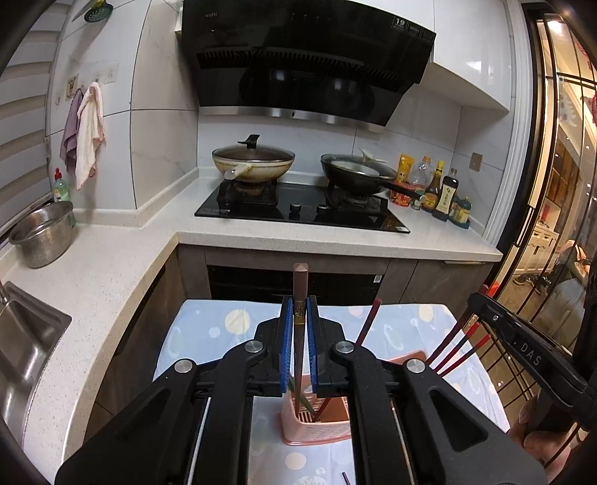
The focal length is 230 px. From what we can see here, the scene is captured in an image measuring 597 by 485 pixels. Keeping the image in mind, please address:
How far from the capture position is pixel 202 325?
404 millimetres

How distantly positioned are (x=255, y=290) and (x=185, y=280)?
243 mm

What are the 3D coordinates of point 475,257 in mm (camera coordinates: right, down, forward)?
(721, 65, 735)

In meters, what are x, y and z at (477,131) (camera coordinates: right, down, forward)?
(0.972, -0.603, 0.856)

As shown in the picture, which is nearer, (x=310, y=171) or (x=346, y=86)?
(x=346, y=86)

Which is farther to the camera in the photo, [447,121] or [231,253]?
[447,121]

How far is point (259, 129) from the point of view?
99.9 centimetres

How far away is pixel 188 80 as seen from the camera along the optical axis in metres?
0.70

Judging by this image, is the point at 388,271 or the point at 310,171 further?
the point at 310,171

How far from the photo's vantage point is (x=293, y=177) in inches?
43.93

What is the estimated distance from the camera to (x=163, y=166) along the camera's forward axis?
0.70 metres

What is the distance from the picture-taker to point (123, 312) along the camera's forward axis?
328mm

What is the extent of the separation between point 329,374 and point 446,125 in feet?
4.78

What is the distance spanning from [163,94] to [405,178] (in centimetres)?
119.3

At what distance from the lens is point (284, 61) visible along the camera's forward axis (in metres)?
0.67

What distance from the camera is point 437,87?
79.7 centimetres

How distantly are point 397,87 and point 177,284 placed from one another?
3.650 feet

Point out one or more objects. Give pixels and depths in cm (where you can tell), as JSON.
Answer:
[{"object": "brown chopstick", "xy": [299, 299]}, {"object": "bench", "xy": [209, 328], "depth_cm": 40.1}, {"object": "pink utensil basket", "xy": [310, 429], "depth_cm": 18.3}, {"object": "black range hood", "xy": [306, 60], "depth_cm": 64.8}]
